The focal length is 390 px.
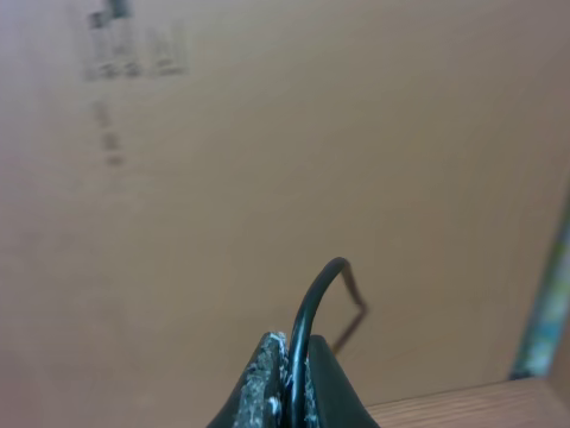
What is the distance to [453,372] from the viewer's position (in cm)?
70.7

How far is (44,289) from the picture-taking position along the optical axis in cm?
53.6

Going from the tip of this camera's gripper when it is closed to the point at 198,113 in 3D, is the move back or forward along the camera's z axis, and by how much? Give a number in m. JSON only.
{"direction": "forward", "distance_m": 0.361}

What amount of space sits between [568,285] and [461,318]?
0.654ft

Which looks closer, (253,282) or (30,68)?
(30,68)

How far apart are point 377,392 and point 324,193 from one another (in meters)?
0.423

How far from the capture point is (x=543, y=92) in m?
0.479

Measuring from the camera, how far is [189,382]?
2.094ft

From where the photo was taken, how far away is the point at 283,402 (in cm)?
6.5

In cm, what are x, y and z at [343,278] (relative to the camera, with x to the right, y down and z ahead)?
(8.9, 9.8, 57.8)

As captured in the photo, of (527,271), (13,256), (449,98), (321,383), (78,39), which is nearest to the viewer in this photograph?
(321,383)

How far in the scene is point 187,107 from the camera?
0.452m

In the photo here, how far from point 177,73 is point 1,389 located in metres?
0.548

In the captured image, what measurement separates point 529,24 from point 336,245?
1.189 ft

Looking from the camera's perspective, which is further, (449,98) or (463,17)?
(449,98)

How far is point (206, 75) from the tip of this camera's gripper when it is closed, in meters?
0.403

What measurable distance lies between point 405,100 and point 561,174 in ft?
0.921

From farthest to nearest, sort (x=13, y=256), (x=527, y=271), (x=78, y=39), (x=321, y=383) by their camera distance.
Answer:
(x=527, y=271)
(x=13, y=256)
(x=78, y=39)
(x=321, y=383)

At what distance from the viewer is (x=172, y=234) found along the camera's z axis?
520mm

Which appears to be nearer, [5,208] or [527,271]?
[5,208]

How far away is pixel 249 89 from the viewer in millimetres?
447

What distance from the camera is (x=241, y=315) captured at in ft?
1.937

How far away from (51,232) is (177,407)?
36.2 cm

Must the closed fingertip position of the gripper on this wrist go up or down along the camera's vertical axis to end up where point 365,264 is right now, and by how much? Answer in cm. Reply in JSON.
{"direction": "down", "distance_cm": 4.1}

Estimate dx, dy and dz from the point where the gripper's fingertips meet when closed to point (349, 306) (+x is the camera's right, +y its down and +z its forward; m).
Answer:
(0.099, 0.111, 0.510)

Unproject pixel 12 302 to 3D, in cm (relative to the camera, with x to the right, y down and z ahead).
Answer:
(-37.1, 12.1, 53.9)

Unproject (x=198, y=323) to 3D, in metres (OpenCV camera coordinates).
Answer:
(-0.129, 0.166, 0.589)
